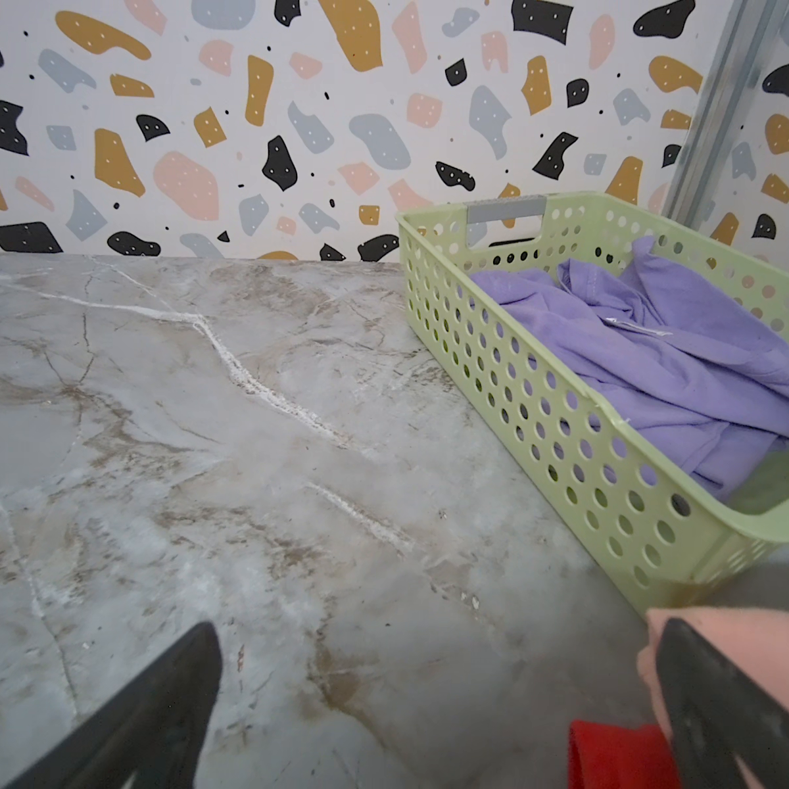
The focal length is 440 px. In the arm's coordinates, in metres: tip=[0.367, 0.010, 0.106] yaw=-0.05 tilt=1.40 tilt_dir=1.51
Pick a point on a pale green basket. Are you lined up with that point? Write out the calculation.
Pale green basket: at (667, 540)
Spot straight below the gripper: (418, 786)
Gap right in the image ≈ 0.091 m
Gap up in the image ≈ 0.057 m
Image right, in the arm's axes = (cos(yaw), sin(yaw)) = (cos(-0.05), sin(-0.05)) = (0.999, -0.050)
Image up, in the arm's axes = (-sin(yaw), cos(yaw)) = (0.050, 0.999)
Move = gap right × image right + gap up × image up = 0.091 × (0.999, -0.050) + 0.057 × (0.050, 0.999) = (0.094, 0.052) m
Target = tip + move = (0.367, 0.010) + (0.094, 0.052) = (0.461, 0.062) m
Length of the move = √(0.094² + 0.052²) = 0.107 m
Lined up (within 0.02 m)? 0.107 ≥ 0.02, so no
